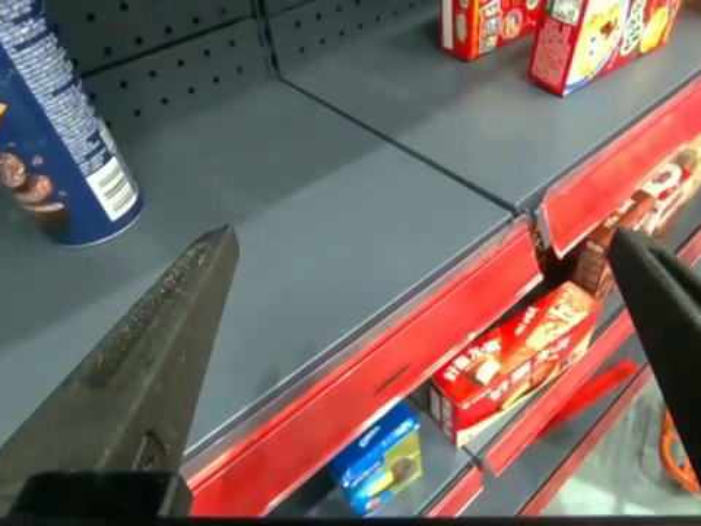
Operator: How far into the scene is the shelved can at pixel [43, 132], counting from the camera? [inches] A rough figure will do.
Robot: 11
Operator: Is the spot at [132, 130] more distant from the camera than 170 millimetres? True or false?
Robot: true
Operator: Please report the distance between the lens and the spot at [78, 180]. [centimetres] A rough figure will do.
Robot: 29
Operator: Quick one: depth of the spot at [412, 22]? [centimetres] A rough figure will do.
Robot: 51
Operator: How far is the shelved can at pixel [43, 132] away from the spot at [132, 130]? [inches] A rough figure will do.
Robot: 6
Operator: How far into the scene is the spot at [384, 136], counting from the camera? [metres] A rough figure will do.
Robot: 0.37
